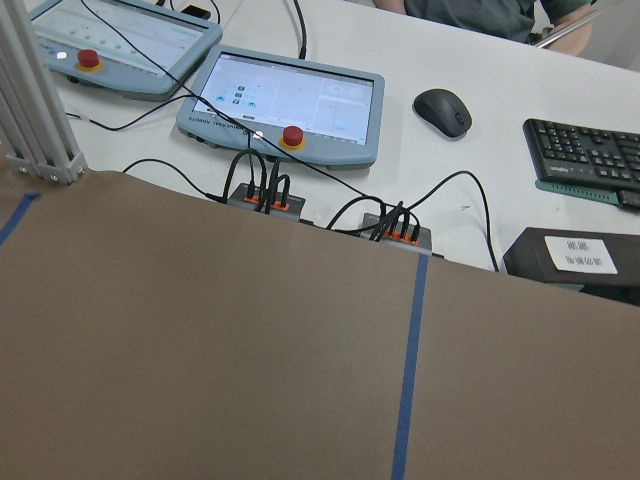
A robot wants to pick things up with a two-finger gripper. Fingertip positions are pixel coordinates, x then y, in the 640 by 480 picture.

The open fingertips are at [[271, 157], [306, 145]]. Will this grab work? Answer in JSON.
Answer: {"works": false, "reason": "slips"}

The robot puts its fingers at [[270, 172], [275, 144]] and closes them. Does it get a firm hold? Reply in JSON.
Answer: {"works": false, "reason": "misses"}

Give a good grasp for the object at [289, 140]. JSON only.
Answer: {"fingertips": [[276, 140], [307, 141]]}

